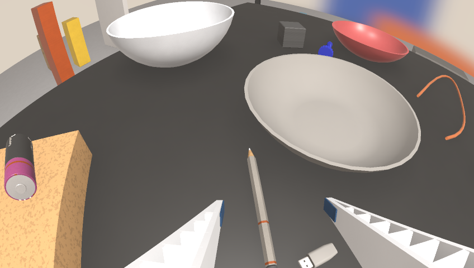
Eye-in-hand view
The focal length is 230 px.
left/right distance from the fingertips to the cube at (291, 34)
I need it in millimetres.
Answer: right by 61 millimetres
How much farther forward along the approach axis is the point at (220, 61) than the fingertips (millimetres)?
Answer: 198 millimetres
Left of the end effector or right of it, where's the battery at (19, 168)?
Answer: left
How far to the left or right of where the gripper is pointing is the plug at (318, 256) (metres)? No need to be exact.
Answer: right by 0.03 metres
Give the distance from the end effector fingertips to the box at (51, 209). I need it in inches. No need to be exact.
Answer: 6 inches
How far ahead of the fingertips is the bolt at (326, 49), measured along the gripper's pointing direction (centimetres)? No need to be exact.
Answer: 21 centimetres
